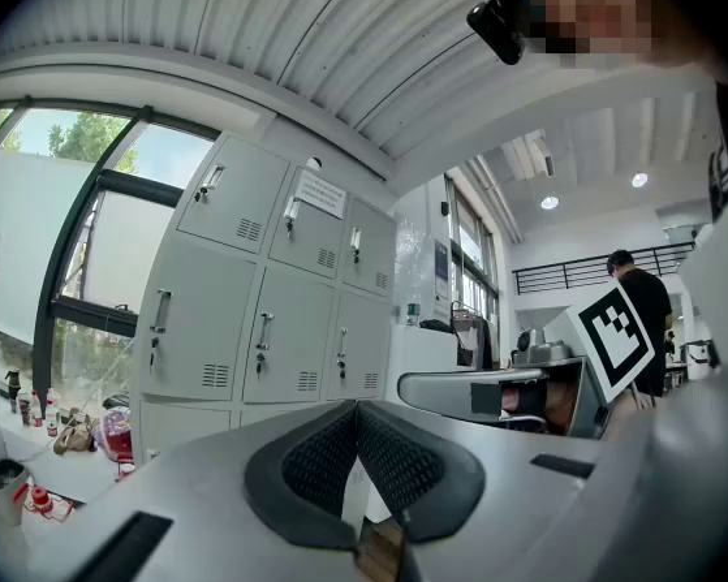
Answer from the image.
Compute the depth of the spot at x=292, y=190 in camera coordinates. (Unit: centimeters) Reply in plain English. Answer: 67.3 centimetres, roughly.
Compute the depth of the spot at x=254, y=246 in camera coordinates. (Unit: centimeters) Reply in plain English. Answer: 55.9 centimetres, roughly.
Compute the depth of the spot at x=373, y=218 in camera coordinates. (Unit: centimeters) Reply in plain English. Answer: 93.5 centimetres, roughly.
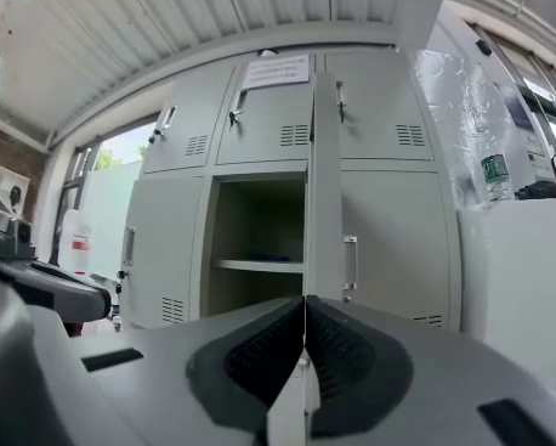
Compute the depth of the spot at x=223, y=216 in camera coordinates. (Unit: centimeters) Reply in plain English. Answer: 50.6 centimetres, roughly.
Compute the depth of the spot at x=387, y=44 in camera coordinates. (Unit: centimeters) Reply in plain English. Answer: 88.1 centimetres, roughly.
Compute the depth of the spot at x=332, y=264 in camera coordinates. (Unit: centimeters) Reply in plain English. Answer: 11.1 centimetres, roughly.
